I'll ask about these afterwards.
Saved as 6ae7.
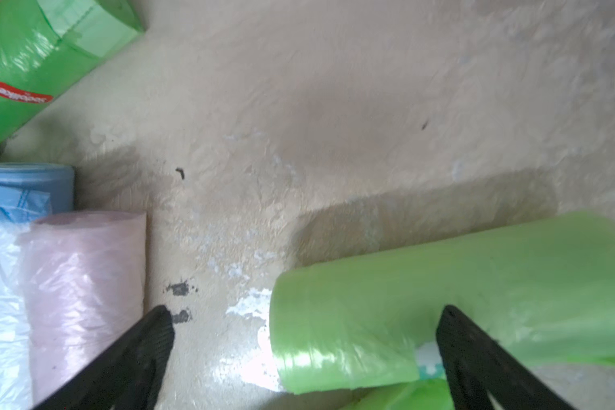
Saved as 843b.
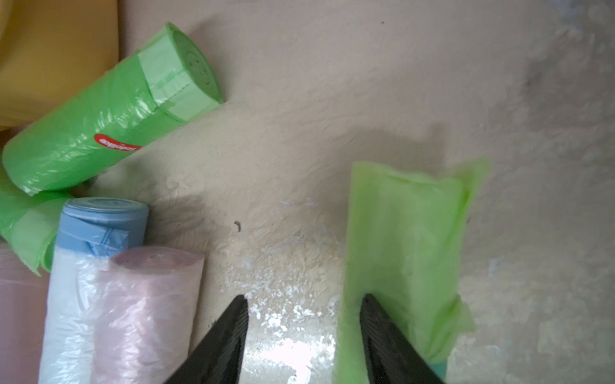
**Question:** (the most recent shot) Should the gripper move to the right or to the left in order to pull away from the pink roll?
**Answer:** right

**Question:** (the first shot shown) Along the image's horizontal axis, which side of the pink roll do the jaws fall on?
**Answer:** right

